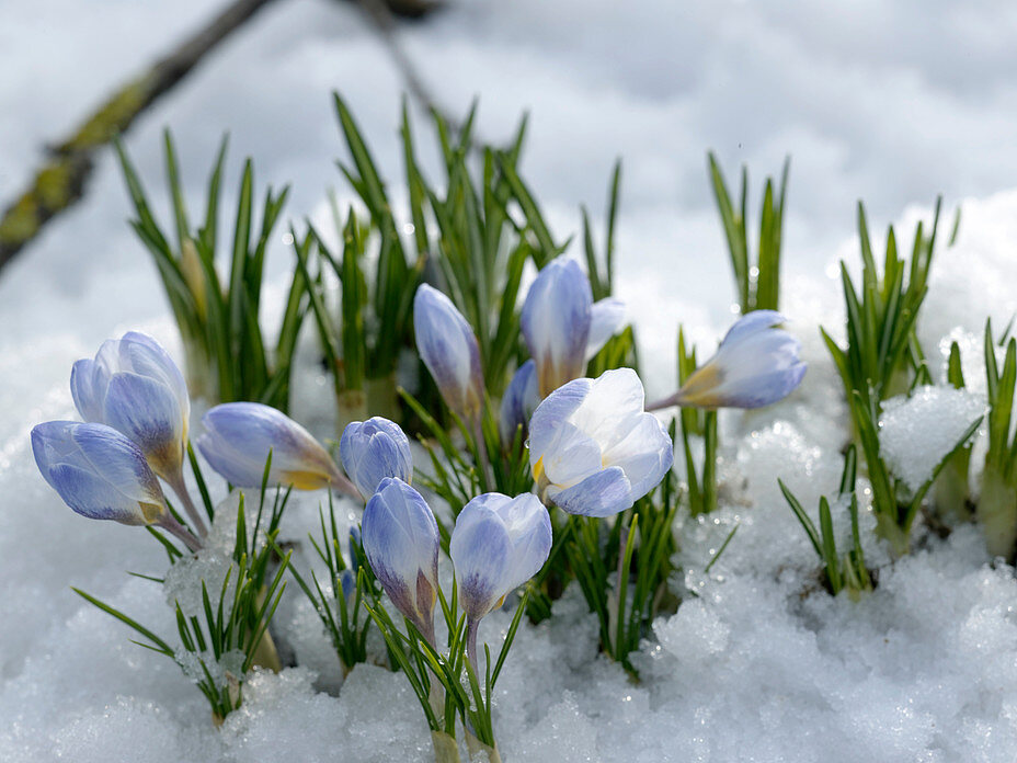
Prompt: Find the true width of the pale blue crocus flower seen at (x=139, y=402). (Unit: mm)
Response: 24 mm

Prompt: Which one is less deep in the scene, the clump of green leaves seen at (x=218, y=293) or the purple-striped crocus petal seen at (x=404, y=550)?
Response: The purple-striped crocus petal

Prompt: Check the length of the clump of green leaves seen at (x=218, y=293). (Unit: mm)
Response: 89 mm

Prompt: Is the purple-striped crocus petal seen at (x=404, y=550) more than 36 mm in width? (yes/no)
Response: No

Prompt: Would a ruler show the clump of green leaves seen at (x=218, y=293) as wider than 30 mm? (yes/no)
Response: Yes

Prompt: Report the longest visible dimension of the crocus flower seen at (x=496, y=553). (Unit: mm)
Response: 40 mm

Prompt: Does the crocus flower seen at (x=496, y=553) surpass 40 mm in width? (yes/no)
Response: No

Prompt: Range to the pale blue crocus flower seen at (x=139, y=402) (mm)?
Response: 341 mm

